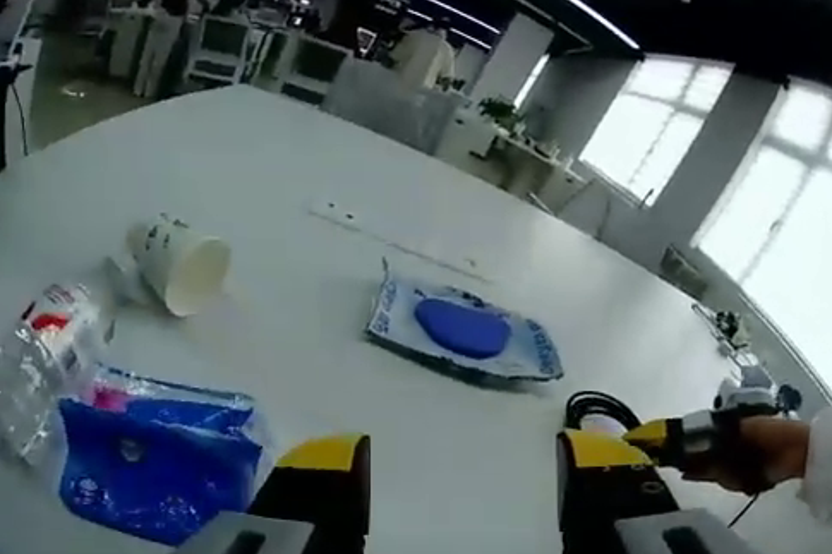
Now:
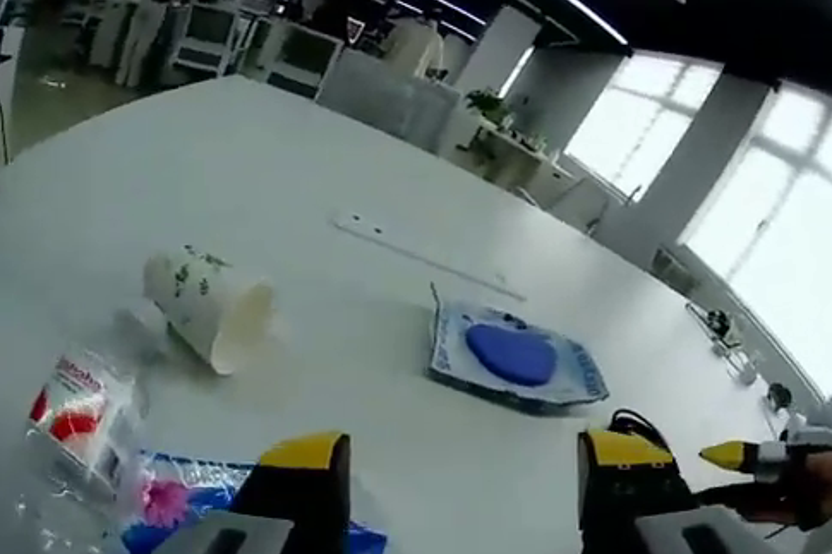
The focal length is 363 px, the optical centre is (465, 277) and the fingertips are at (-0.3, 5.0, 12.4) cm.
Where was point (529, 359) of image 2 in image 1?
[479, 333]
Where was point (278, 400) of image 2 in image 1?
[222, 343]
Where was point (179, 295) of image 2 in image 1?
[148, 249]
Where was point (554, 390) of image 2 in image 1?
[502, 363]
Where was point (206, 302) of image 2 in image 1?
[165, 253]
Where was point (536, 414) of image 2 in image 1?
[479, 385]
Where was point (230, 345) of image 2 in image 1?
[184, 292]
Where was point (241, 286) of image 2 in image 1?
[194, 240]
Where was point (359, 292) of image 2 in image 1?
[317, 265]
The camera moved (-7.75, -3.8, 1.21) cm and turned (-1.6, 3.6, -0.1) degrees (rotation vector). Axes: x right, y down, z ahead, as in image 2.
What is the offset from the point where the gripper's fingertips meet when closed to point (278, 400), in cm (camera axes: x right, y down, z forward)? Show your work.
Match in image 1: (222, 343)
Lens distortion: too large to triangulate
Depth ≈ 20.9 cm
Right of the camera ≈ -12.5 cm
Down from the camera ≈ 8.2 cm
From the fingertips = (right, down, depth) - fingertips = (-12.5, 8.2, 20.9) - (-0.3, 5.0, 12.4) = (-12.2, 3.2, 8.5) cm
If I closed now, would that point be between the fingertips? no
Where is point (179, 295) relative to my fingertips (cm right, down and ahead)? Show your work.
Match in image 1: (148, 249)
Lens distortion: too large to triangulate
Depth ≈ 16.7 cm
Right of the camera ≈ -17.1 cm
Down from the camera ≈ 1.1 cm
From the fingertips = (right, down, depth) - fingertips = (-17.1, 1.1, 16.7) - (-0.3, 5.0, 12.4) = (-16.8, -3.9, 4.3) cm
If I closed now, would that point be between the fingertips? no
